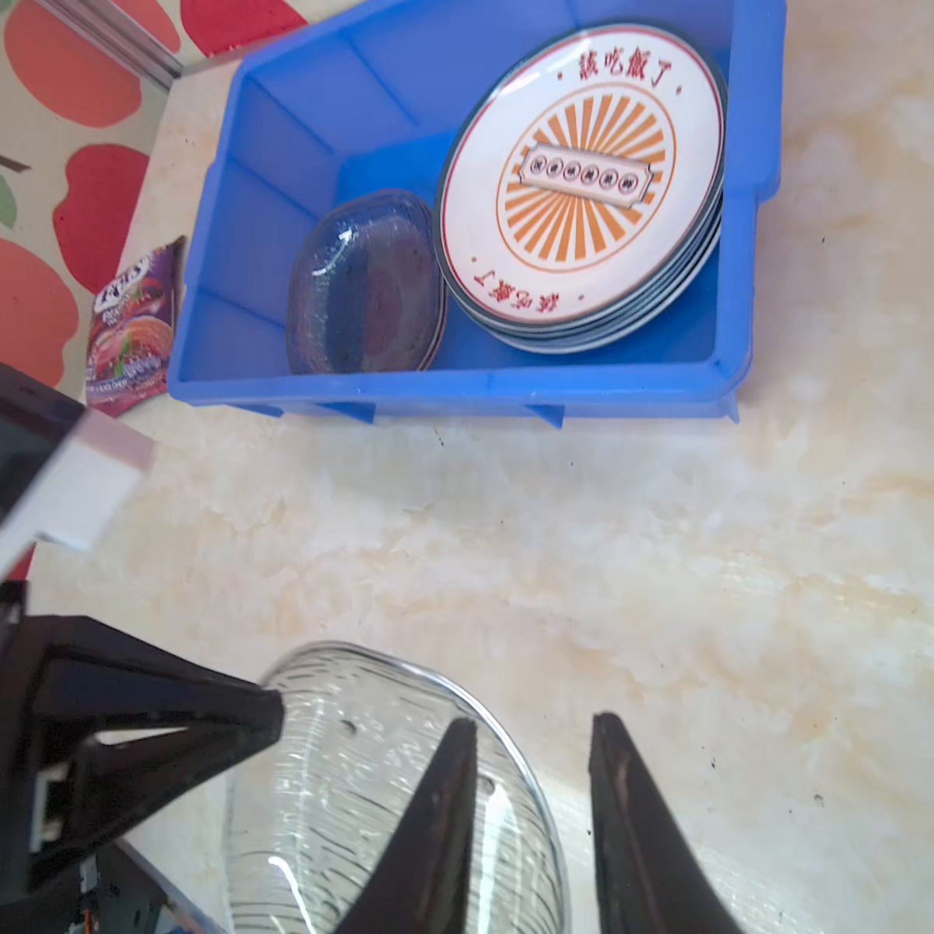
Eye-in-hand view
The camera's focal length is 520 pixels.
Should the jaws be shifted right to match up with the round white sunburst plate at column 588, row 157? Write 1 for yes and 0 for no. 1
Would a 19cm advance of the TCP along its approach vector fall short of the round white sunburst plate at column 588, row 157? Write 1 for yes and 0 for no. 1
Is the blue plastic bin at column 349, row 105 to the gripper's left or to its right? Left.
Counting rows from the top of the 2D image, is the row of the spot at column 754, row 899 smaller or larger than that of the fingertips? The row number is larger for the spot at column 754, row 899.
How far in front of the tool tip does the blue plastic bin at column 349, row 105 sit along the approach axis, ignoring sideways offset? 40.6cm or so.
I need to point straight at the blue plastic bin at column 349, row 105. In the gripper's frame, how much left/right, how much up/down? It's 13.5cm left and 12.6cm up.
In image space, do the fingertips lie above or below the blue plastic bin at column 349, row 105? The fingertips appear below the blue plastic bin at column 349, row 105 in the 2D image.
